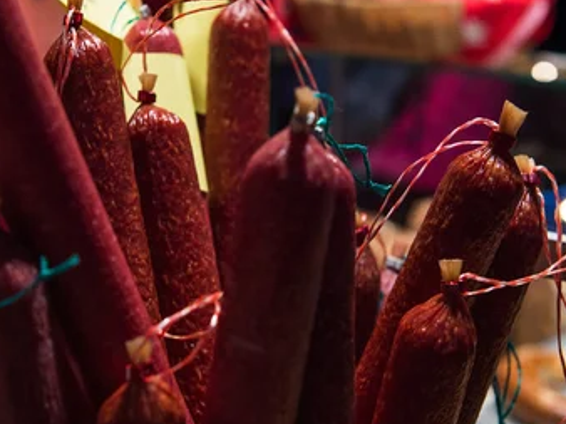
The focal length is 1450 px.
1. Say which is more distant from the camera: the yellow paper price tag at x=169, y=98 or the dark red cured sausage at x=9, y=104.
A) the yellow paper price tag
B) the dark red cured sausage
A) the yellow paper price tag
2. Depth of the wicker basket at x=380, y=22 from the viewer?
A) 168.5cm
B) 102.3cm
A) 168.5cm
